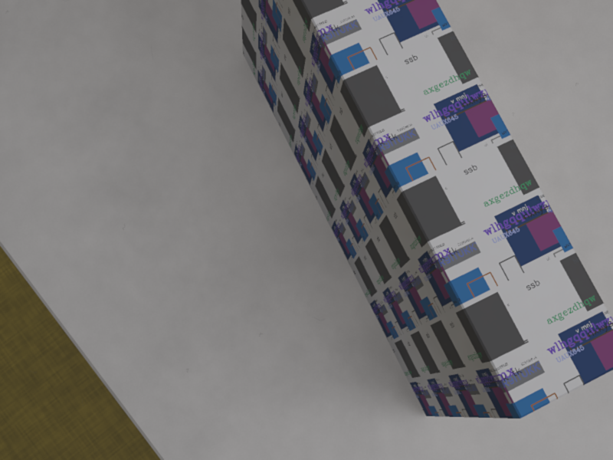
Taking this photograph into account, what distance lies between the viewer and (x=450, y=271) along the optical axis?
0.381 meters

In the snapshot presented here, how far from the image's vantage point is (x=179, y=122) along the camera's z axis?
0.607 metres

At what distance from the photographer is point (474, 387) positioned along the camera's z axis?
1.376 feet

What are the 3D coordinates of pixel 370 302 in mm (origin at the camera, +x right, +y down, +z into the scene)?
(43, 49, 580)

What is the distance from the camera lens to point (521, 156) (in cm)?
39.4

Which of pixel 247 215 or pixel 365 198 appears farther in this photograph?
pixel 247 215

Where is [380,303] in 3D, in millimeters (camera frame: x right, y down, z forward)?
(47, 47, 549)

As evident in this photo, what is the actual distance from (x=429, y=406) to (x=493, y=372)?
17.9 cm

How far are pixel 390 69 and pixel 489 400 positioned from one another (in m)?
0.161

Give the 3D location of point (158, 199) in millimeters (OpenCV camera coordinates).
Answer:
(-102, -21, 594)

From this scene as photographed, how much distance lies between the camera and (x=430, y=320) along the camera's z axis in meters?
0.444

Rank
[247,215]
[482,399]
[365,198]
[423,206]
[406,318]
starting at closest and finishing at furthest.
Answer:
1. [423,206]
2. [482,399]
3. [365,198]
4. [406,318]
5. [247,215]

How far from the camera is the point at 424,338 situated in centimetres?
47.6

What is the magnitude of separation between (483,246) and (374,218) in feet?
0.292

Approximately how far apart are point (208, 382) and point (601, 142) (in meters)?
0.326

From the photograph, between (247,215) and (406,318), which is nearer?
(406,318)

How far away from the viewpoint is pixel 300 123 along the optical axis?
0.534m

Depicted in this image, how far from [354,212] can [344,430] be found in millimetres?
158

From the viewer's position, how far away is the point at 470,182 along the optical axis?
0.390 metres

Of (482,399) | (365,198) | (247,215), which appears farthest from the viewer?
(247,215)

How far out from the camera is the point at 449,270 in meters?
0.381

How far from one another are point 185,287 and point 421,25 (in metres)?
0.262

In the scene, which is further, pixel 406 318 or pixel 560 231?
pixel 406 318
